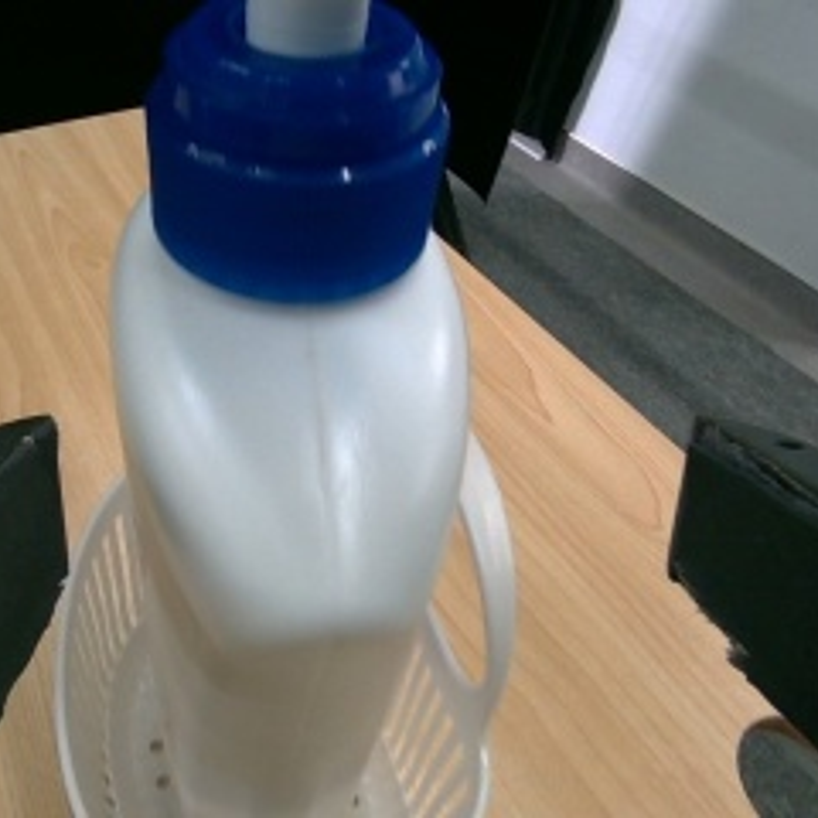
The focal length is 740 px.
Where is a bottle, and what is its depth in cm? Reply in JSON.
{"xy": [291, 349], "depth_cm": 8.7}
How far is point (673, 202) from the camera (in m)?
1.48
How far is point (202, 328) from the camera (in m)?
0.09
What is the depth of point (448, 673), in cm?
17.9
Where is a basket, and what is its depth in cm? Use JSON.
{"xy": [427, 775], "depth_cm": 20.6}
